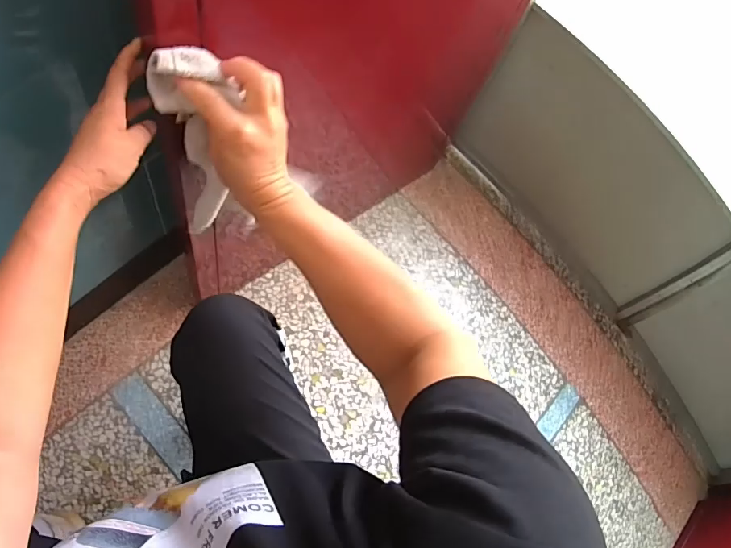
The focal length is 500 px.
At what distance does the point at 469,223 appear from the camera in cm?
116.0

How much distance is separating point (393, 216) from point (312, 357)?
1.219ft

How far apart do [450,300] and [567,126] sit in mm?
450

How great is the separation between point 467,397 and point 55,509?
0.862 meters

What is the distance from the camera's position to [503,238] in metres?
1.167

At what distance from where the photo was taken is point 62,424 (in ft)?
2.615

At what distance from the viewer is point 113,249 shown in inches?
36.24

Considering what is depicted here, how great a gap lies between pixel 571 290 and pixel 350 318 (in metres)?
0.928

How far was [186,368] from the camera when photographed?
529mm

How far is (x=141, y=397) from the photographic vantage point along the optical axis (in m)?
0.868

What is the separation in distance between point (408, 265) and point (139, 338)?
589 millimetres

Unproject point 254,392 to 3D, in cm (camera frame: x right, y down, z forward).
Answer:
(-11.3, 12.5, 50.2)

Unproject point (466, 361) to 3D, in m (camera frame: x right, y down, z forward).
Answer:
(0.078, 0.064, 0.363)

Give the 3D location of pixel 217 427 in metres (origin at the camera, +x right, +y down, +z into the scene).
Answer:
(-0.156, 0.170, 0.508)

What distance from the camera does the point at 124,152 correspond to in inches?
13.22

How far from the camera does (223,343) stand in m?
0.514

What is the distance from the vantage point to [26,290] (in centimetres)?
26.1

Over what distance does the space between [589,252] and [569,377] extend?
0.949 feet
